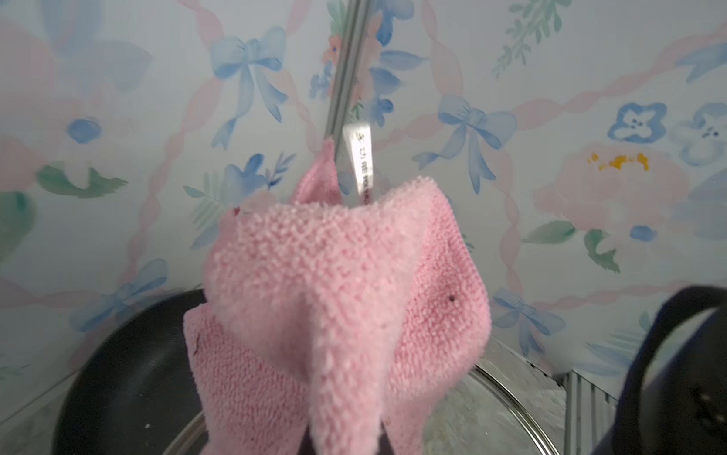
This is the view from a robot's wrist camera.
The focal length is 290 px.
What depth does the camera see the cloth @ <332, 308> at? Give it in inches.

2.5in

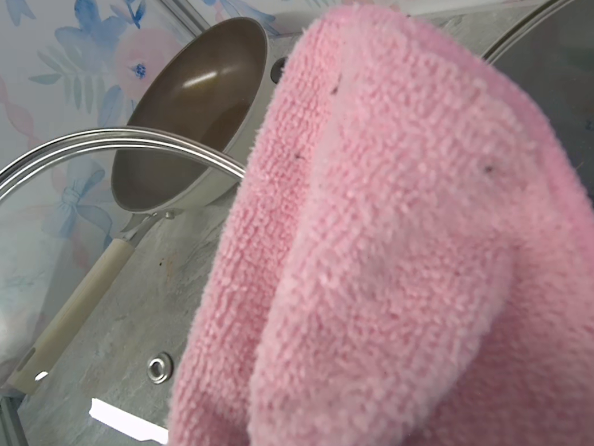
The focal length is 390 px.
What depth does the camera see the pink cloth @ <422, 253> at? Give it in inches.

2.7in

